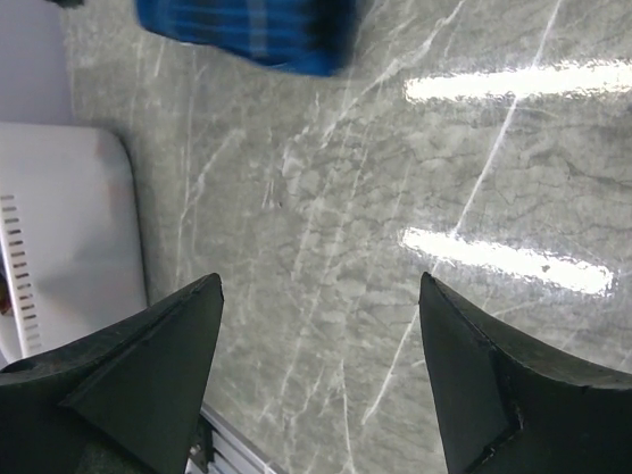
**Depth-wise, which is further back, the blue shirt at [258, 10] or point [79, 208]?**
Point [79, 208].

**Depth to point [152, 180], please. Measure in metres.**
0.520 metres.

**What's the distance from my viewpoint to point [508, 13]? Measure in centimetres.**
19.8 centimetres.

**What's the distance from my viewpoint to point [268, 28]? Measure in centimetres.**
26.6 centimetres.

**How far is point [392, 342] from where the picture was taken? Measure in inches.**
11.4 inches.

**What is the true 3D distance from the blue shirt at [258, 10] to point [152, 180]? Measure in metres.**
0.305 metres.

